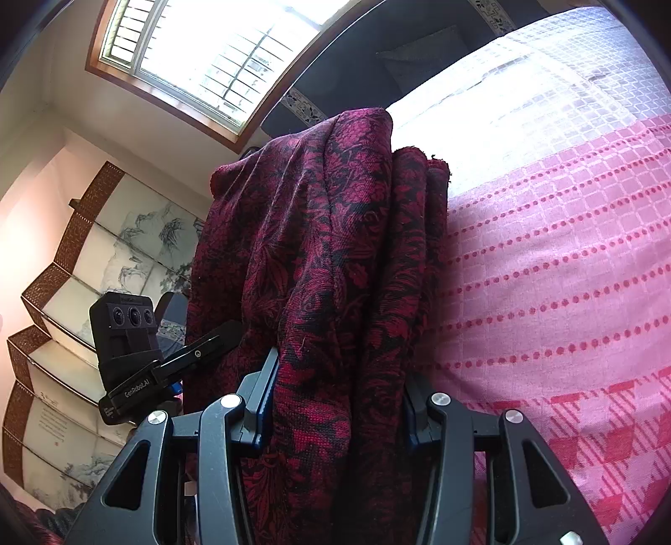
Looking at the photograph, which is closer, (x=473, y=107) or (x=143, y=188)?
(x=473, y=107)

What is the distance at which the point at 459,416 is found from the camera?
0.069 meters

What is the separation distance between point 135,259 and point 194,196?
27.99 inches

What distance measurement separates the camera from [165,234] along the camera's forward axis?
1696 millimetres

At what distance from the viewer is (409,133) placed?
10.80 inches

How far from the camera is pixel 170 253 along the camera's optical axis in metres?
1.720

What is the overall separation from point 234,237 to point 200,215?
2.062 metres

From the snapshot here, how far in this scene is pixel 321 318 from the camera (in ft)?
0.286

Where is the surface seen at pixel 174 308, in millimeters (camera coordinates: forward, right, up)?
(1423, -1026, -146)

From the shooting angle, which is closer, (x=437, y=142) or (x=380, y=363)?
(x=380, y=363)

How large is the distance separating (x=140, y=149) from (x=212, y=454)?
7.808 ft

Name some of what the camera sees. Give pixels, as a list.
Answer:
- folding painted screen (84, 260)
- window (201, 46)
- bedspread (566, 293)

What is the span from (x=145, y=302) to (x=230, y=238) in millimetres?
104

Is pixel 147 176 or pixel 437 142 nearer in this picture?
pixel 437 142

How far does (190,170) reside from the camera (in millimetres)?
1650

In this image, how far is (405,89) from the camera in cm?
79.7

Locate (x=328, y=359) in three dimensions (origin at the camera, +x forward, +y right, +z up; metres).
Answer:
(0.086, -0.002, -0.025)

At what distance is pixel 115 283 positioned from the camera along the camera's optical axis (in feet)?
4.764
